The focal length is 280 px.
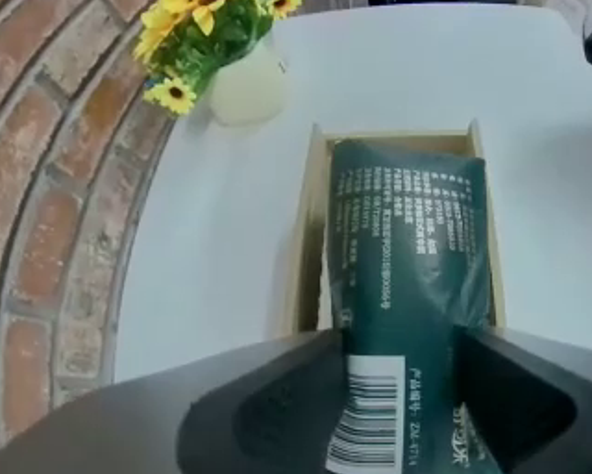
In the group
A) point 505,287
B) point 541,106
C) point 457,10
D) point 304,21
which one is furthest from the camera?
point 304,21

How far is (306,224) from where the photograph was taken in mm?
177

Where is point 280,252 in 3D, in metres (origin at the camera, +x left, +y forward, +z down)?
(0.014, 0.264, 0.014)

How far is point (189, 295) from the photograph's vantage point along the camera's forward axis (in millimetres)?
288

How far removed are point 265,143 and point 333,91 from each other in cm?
10.1

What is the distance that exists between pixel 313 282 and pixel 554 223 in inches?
8.36

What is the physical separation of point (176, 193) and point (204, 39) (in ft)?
0.55

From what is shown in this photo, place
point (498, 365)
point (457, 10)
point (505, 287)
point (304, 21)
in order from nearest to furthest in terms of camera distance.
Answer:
point (498, 365), point (505, 287), point (457, 10), point (304, 21)

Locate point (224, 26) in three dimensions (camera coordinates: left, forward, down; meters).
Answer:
(0.083, 0.237, -0.194)

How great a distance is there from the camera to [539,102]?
20.6cm

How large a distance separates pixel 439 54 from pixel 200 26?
27.7 centimetres

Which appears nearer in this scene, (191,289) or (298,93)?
(191,289)

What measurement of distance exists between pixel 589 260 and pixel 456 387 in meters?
0.20

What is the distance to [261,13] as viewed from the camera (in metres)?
0.23

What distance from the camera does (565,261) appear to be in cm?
16.2

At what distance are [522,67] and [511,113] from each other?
3.65 inches

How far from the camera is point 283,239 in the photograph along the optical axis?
0.27 m

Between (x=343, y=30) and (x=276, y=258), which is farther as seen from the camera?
(x=343, y=30)

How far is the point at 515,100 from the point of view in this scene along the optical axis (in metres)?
0.22

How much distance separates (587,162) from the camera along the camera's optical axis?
169mm

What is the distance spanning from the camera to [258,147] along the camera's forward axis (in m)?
0.32

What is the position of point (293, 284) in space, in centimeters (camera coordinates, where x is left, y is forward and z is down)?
(0.2, 16.6, 2.7)
